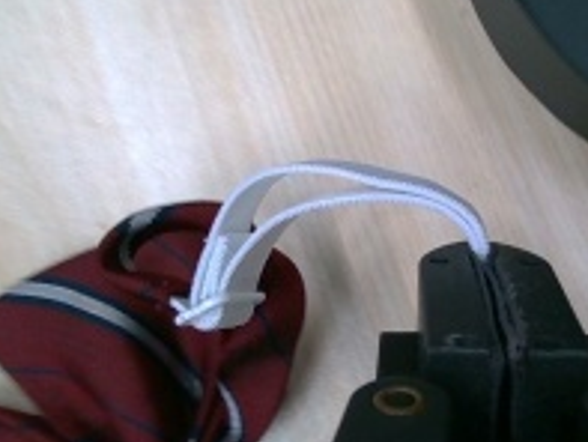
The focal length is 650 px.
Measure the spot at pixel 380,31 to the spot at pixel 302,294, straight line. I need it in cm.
6.5 cm
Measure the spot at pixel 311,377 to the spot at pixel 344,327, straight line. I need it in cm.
1.4 cm
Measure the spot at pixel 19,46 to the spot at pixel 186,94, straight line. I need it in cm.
4.3 cm
